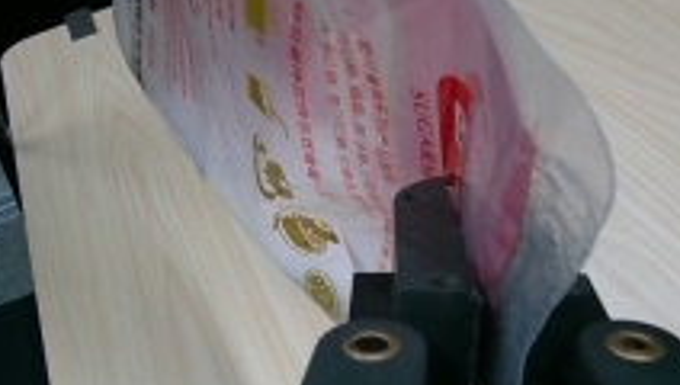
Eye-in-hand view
What is the direct line distance between the printed bag near column 331, row 49 and the surface at column 662, row 20?
37.6 cm
Guess how far the printed bag near column 331, row 49 is from the lens.
13.3 cm
How far back from the lens is the surface at column 659, row 280?
30.3 cm
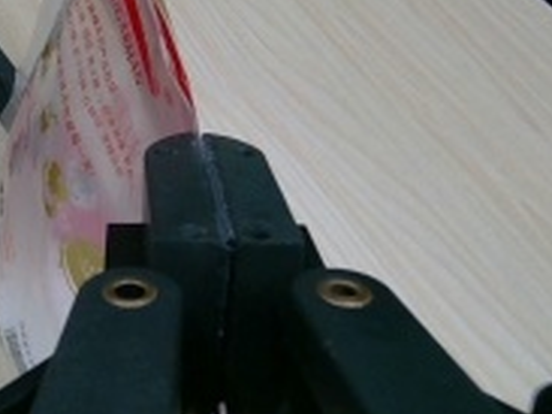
What is the direct line distance between the surface at column 140, row 303 and the surface at column 239, row 74?
36.7 cm
Guess how far the surface at column 411, row 140 is from the lens.
43.0 cm
How far back from the lens is the surface at column 291, row 240?
8.2 cm
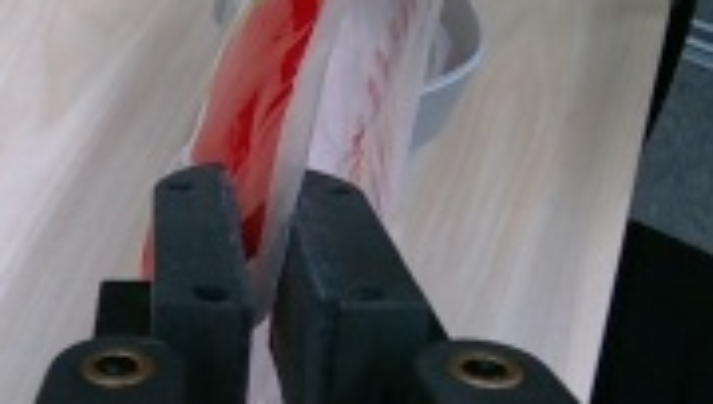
What is the direct line distance between the surface at column 81, row 41 and the bag near column 322, row 65?
28.2 cm
Guess how far the bag near column 322, row 65 is from the lens.
12.7 cm
How far back from the lens is the surface at column 631, row 132?
42.1 cm
